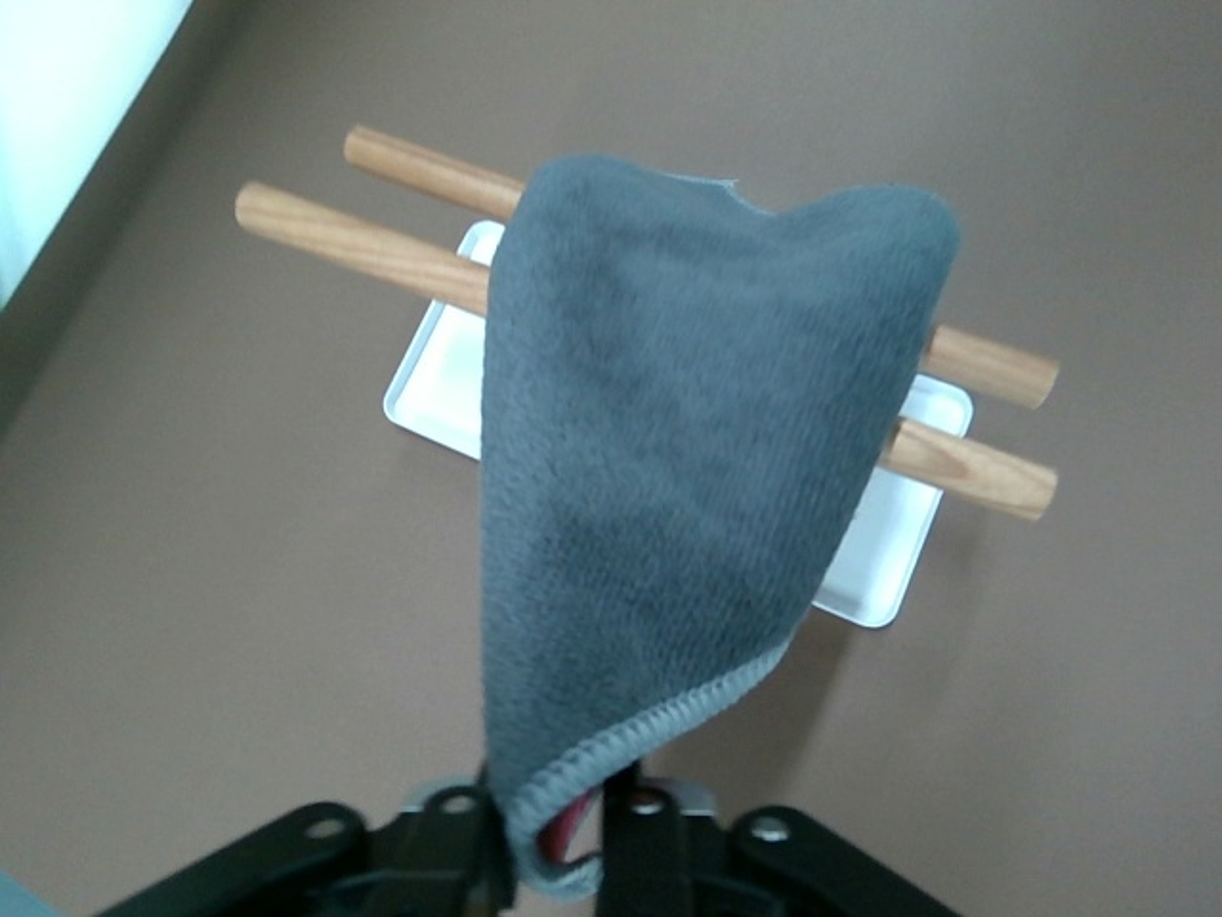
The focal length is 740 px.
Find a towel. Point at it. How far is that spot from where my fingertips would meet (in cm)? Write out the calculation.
Where the fingertips would meet: at (570, 746), depth: about 16.4 cm
Towel: at (701, 354), depth: about 16.5 cm
Forward = object depth - fingertip depth = 16.5 - 16.4 = 0.1 cm
Right of the fingertips: about 2.9 cm
Down from the fingertips: about -8.7 cm
Total distance = sqrt(forward^2 + right^2 + down^2) = sqrt(0.1^2 + 2.9^2 + (-8.7)^2) = 9.2 cm
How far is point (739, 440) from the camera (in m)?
0.15
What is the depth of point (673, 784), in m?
0.13
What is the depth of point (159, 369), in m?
0.37
